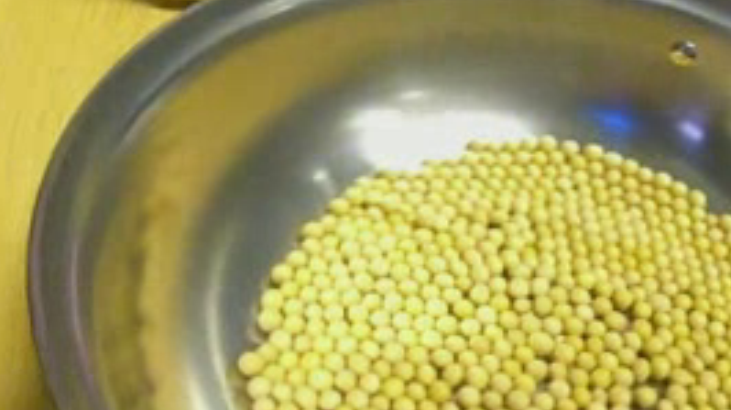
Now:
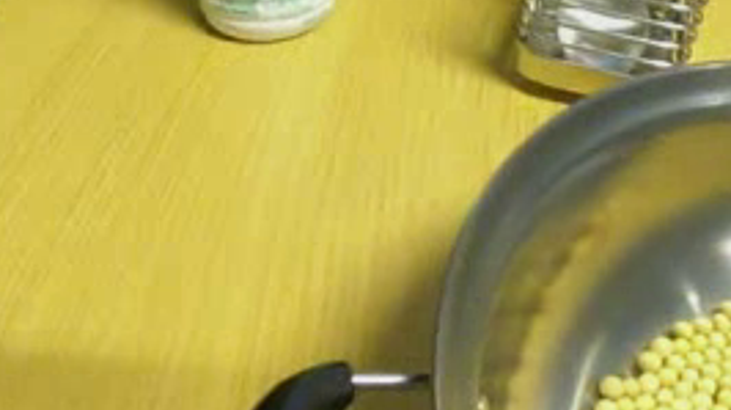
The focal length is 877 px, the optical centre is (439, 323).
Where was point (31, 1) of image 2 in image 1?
out of view
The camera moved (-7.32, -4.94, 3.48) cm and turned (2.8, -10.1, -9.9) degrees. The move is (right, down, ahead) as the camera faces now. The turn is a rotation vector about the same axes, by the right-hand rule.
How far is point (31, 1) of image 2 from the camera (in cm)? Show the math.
Same point in image 1: out of view, so can't triangulate
Estimated depth ~ 38.6 cm
